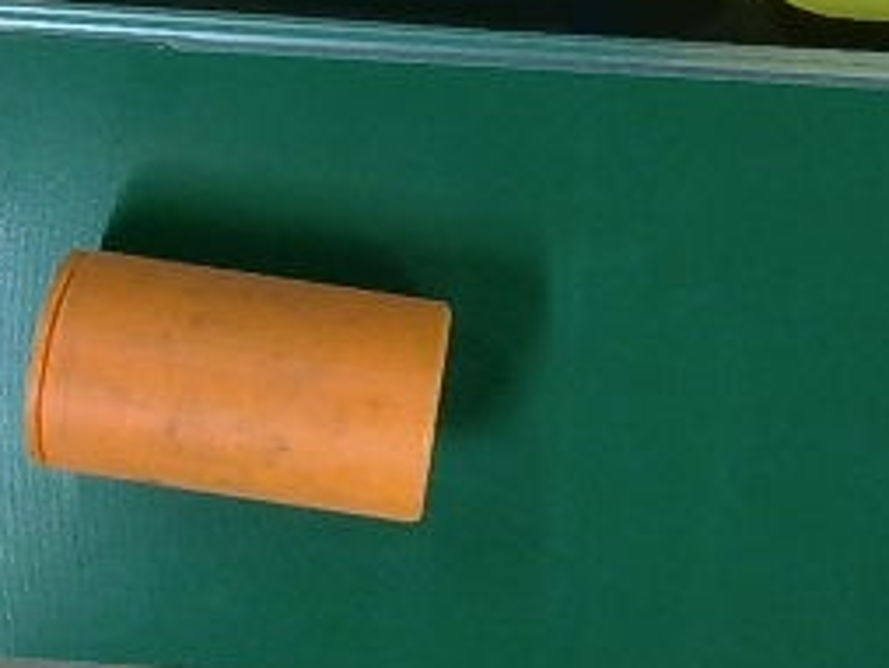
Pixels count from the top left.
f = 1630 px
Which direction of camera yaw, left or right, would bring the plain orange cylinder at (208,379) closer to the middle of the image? Left.
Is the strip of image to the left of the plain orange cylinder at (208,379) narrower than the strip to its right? Yes.
